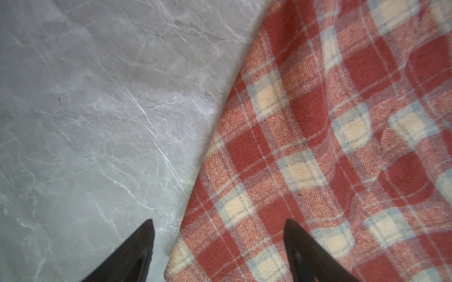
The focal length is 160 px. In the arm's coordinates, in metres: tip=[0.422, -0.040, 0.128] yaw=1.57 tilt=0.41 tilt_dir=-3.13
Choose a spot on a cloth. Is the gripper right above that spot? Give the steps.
Cloth: at (318, 146)
Going straight down, the gripper lands at: (219, 178)
Error right in the picture ≈ 0.112 m
Error up in the picture ≈ 0.037 m
Picture right, in the arm's axes = (cos(yaw), sin(yaw)) = (cos(1.57), sin(1.57)) = (0.001, 1.000)
Picture up, in the arm's axes = (-sin(yaw), cos(yaw)) = (-1.000, 0.001)
Move = error right × picture right + error up × picture up = 0.112 × (0.001, 1.000) + 0.037 × (-1.000, 0.001) = (-0.037, 0.112) m
Target = tip + move = (0.422, -0.040) + (-0.037, 0.112) = (0.385, 0.072) m
Distance to move = √((-0.037)² + 0.112²) = 0.118 m
Lined up (within 0.02 m)? 0.118 ≥ 0.02, so no
